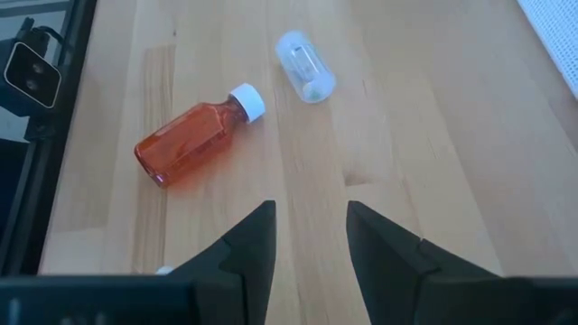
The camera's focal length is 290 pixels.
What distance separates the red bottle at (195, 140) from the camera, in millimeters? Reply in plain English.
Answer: The red bottle at (195, 140) has a depth from the camera of 219 mm.
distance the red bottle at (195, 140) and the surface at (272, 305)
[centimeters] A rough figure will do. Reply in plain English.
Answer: In the real scene, the red bottle at (195, 140) and the surface at (272, 305) are separated by 13 cm, point to point.
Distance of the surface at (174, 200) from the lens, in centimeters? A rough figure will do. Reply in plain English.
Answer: Along the camera's viewing axis, the surface at (174, 200) is 23 cm out.
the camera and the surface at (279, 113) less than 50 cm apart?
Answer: Yes.
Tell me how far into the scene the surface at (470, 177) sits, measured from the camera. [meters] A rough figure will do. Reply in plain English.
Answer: Measured from the camera, the surface at (470, 177) is 0.22 m away.
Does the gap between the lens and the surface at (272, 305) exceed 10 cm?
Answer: Yes.
